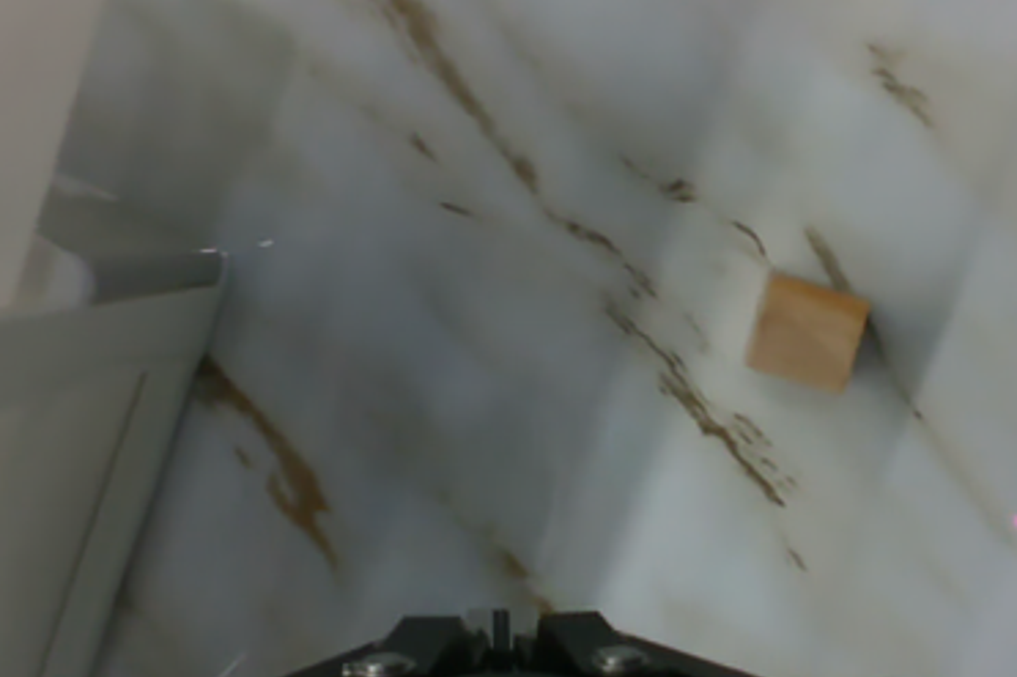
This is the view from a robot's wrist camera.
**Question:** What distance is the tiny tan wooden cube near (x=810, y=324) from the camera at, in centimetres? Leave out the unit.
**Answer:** 38.0

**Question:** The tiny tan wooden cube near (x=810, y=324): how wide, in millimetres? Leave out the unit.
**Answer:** 31

